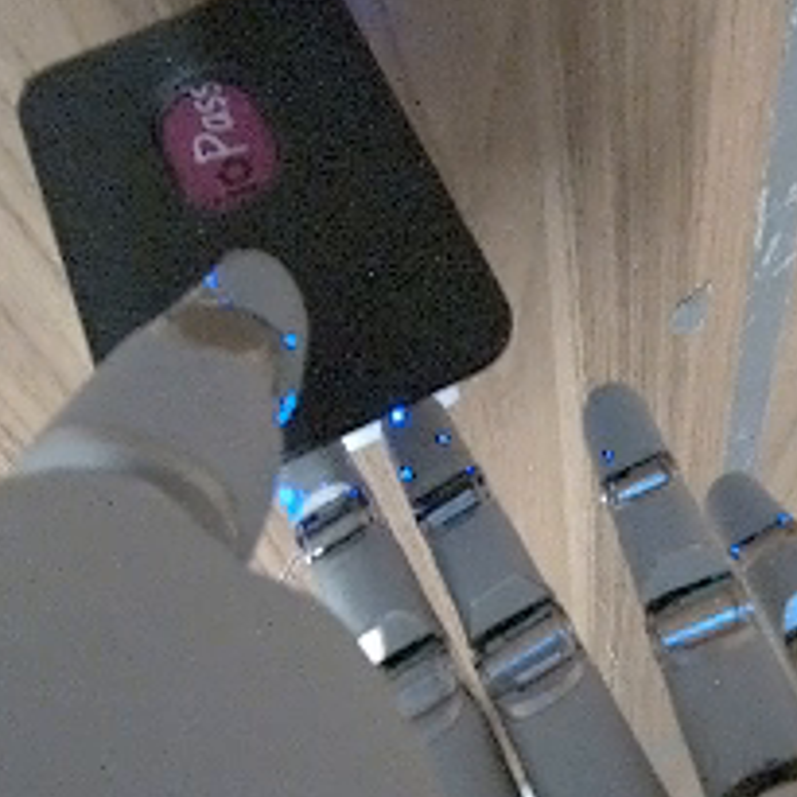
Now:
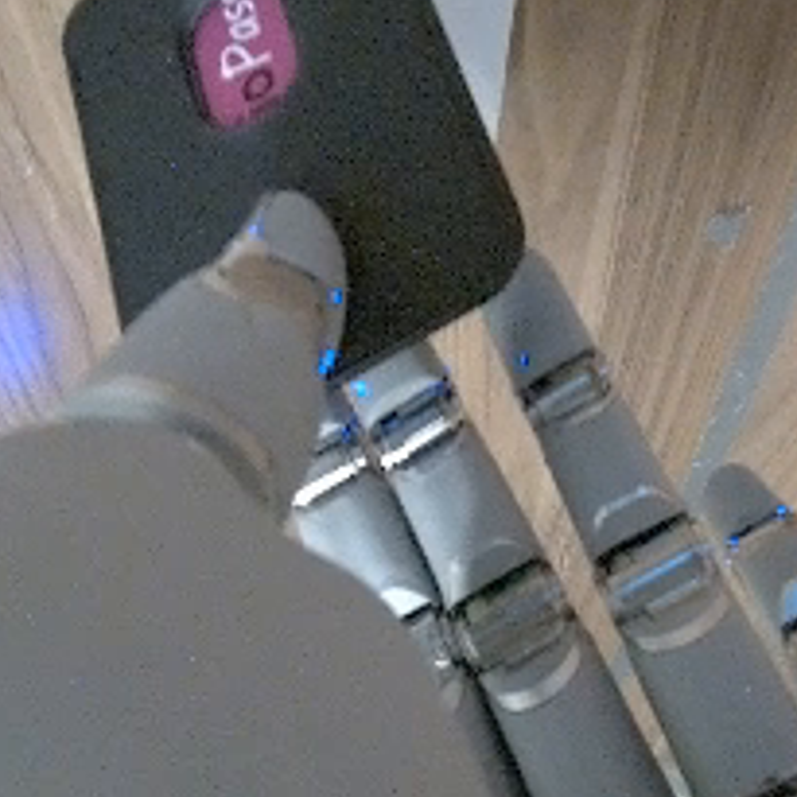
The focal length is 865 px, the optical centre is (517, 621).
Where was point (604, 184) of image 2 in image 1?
[556, 329]
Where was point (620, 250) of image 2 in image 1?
[588, 386]
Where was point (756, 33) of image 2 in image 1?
[670, 132]
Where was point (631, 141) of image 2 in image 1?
[571, 284]
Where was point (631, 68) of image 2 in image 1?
[551, 220]
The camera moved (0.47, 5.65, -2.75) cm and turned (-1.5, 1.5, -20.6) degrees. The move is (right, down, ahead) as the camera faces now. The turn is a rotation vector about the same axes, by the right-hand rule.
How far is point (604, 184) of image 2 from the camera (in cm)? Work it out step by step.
Match in image 1: (556, 329)
Lens distortion: small, but non-square pixels can throw off triangulation
Depth ≈ 29.8 cm
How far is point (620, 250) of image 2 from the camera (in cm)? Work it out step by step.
Match in image 1: (588, 386)
Lens distortion: small, but non-square pixels can throw off triangulation
Depth ≈ 32.4 cm
